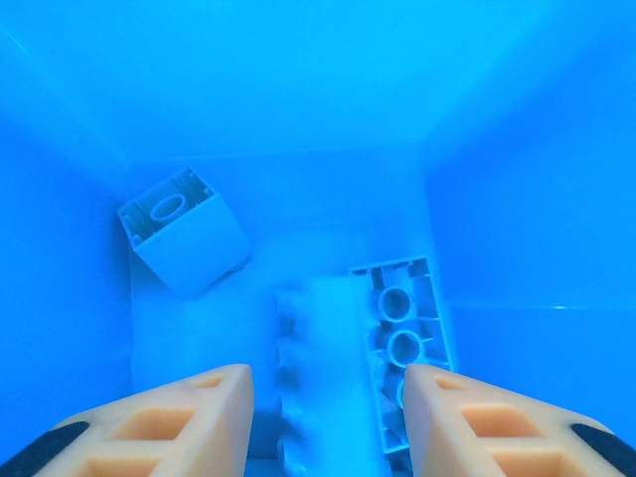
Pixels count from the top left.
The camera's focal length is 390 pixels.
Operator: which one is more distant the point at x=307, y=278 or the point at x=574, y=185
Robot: the point at x=307, y=278
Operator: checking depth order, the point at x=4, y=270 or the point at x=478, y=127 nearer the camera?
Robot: the point at x=4, y=270
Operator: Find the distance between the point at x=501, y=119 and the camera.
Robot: 116 millimetres
